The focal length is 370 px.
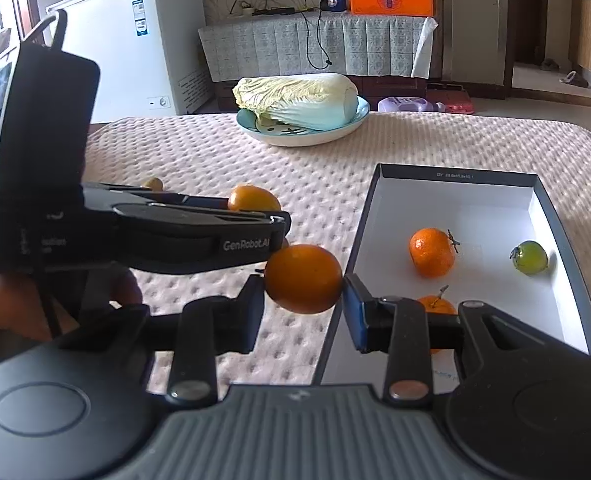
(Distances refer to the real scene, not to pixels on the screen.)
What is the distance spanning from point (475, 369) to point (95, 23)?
2.17 meters

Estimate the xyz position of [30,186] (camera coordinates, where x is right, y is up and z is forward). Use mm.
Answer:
(-84, 14, 95)

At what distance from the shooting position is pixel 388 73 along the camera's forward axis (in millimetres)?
1632

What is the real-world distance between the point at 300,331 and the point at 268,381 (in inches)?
1.83

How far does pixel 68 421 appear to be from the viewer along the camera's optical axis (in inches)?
1.81

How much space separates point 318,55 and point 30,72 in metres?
1.79

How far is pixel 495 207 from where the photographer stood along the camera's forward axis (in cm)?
34.2

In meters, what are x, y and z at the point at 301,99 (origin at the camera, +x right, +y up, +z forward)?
(0.008, 0.194, 0.491)

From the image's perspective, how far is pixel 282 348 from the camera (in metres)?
0.26

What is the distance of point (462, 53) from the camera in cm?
177.3

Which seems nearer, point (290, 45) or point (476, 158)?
point (476, 158)

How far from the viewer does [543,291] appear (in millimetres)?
251

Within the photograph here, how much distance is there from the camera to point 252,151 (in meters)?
0.51

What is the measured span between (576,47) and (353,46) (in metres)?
2.42

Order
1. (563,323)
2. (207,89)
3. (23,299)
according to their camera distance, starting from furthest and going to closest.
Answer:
(207,89)
(563,323)
(23,299)

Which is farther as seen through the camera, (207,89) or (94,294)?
(207,89)

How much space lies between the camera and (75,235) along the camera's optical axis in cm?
11.0

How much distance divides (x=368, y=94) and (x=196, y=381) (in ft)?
6.10

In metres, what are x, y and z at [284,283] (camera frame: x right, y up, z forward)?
(-0.004, -0.016, 0.135)

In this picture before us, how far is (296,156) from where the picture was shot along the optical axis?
1.587 feet

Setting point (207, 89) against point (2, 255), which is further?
point (207, 89)

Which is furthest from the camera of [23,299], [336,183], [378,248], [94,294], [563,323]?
[336,183]

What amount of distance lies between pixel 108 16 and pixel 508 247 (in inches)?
79.96
